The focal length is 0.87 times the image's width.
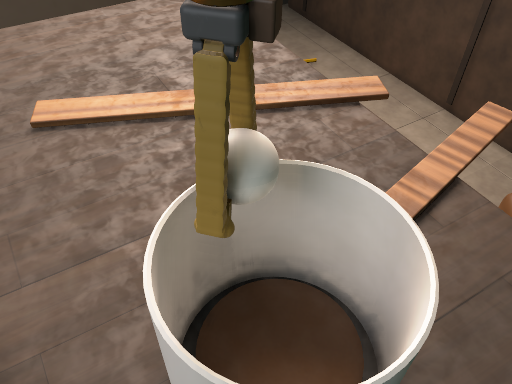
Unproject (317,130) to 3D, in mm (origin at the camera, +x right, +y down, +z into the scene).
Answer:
(143, -143, 1041)

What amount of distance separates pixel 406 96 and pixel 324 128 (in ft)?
5.962

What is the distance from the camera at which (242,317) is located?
652 mm

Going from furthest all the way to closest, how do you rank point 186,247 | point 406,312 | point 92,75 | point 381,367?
point 92,75
point 381,367
point 186,247
point 406,312

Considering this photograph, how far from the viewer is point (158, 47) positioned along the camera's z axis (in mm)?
1308

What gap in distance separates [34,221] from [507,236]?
87.4cm

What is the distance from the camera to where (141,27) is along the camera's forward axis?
1.396m

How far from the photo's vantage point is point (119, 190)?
2.934 feet

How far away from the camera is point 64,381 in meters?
0.629

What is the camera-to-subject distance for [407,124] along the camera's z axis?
2463 mm

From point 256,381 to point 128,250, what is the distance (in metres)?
0.336

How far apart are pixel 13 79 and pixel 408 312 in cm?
113.1

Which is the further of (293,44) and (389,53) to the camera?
(293,44)

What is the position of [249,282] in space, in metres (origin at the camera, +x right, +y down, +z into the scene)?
(-0.011, 0.148, 0.736)

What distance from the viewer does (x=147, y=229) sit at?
82.5 cm

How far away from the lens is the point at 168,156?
96.9 centimetres

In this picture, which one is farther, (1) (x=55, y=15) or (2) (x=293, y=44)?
(2) (x=293, y=44)

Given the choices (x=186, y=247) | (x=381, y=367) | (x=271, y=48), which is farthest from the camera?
(x=271, y=48)

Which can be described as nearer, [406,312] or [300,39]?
[406,312]

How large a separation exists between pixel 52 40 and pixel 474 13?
1.935m

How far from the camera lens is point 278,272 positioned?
0.735 meters

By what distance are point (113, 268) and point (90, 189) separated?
0.683 feet

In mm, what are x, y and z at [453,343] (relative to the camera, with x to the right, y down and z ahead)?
(298, 228, 677)
